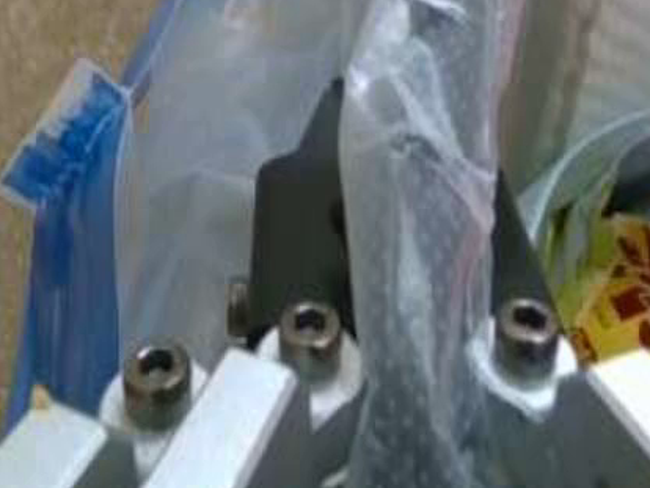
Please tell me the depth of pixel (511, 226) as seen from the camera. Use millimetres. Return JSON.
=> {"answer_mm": 115}
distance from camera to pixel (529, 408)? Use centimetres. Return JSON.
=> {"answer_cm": 10}
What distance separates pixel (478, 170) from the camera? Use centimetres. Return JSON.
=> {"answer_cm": 11}
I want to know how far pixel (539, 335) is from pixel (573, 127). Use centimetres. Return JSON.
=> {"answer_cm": 6}
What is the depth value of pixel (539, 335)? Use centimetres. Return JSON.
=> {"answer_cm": 10}
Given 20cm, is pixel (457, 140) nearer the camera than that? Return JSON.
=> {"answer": true}
